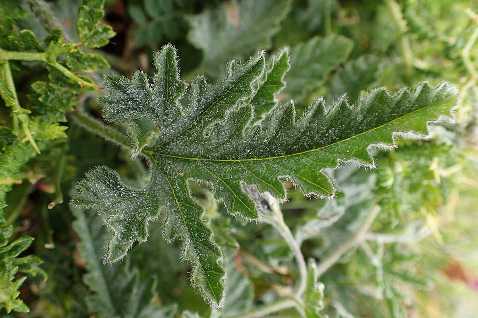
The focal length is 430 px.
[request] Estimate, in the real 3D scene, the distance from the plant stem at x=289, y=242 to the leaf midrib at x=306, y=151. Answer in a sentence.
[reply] The distance separating the plant stem at x=289, y=242 and the leaf midrib at x=306, y=151 is roughly 22 mm.
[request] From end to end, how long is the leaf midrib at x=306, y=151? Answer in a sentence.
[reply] The object referred to as the leaf midrib at x=306, y=151 is roughly 48 mm long.
